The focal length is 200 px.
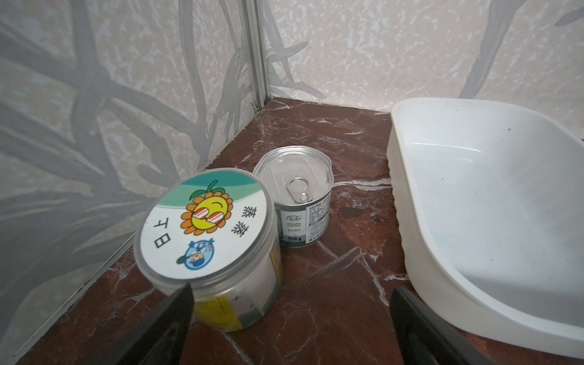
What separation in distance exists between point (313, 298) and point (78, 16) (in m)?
0.322

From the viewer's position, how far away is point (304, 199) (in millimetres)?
170

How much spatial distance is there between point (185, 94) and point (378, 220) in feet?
1.045

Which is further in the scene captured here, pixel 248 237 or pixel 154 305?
pixel 154 305

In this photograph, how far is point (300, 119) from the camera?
1.231ft

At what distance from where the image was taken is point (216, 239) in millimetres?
115

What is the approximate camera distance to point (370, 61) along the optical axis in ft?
1.237

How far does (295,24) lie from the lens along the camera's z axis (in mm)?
386

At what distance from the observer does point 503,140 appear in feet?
0.854

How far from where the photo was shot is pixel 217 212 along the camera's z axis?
128 millimetres

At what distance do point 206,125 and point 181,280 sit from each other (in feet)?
1.038

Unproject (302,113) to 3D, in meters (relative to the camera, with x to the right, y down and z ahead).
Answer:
(0.023, -0.121, 0.391)

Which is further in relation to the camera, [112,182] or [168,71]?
[168,71]

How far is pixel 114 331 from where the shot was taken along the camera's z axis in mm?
163

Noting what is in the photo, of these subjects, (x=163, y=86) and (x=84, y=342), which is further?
(x=163, y=86)

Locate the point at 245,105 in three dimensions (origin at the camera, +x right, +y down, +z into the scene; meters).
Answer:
(-0.102, -0.158, 0.459)

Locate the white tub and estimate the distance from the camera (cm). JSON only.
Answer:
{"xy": [474, 205], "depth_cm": 22.9}

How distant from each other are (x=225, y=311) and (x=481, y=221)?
0.260m
